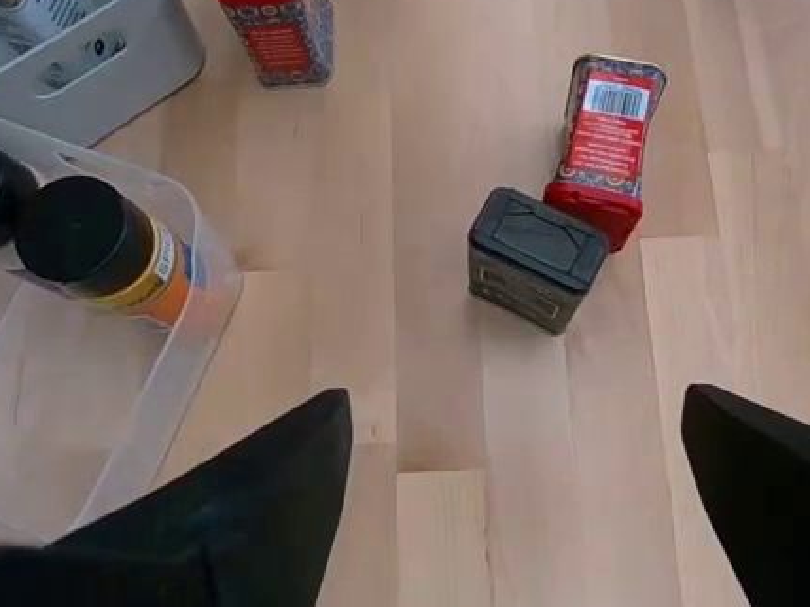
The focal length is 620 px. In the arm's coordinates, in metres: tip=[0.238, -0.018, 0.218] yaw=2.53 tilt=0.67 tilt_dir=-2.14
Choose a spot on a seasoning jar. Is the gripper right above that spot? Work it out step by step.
Seasoning jar: at (95, 246)
Spot straight below the gripper: (493, 475)
Offset right in the picture ≈ -0.155 m
Offset up in the picture ≈ 0.080 m
Picture right, in the arm's axes = (cos(yaw), sin(yaw)) = (cos(2.53), sin(2.53)) = (-0.819, 0.574)
Picture up, in the arm's axes = (-sin(yaw), cos(yaw)) = (-0.574, -0.819)
Move = offset right × picture right + offset up × picture up = -0.155 × (-0.819, 0.574) + 0.080 × (-0.574, -0.819) = (0.081, -0.154) m
Target = tip + move = (0.238, -0.018) + (0.081, -0.154) = (0.319, -0.172) m
Distance to move = √(0.081² + (-0.154)²) = 0.174 m
Lined up (within 0.02 m)? 0.174 ≥ 0.02, so no
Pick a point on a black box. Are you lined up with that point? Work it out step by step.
Black box: at (538, 252)
Spot straight below the gripper: (493, 475)
Offset right in the picture ≈ 0.020 m
Offset up in the picture ≈ 0.091 m
Picture right, in the arm's axes = (cos(yaw), sin(yaw)) = (cos(2.53), sin(2.53)) = (-0.819, 0.574)
Picture up, in the arm's axes = (-sin(yaw), cos(yaw)) = (-0.574, -0.819)
Move = offset right × picture right + offset up × picture up = 0.020 × (-0.819, 0.574) + 0.091 × (-0.574, -0.819) = (-0.069, -0.063) m
Target = tip + move = (0.238, -0.018) + (-0.069, -0.063) = (0.169, -0.081) m
Distance to move = √((-0.069)² + (-0.063)²) = 0.093 m
Lined up (within 0.02 m)? 0.093 ≥ 0.02, so no
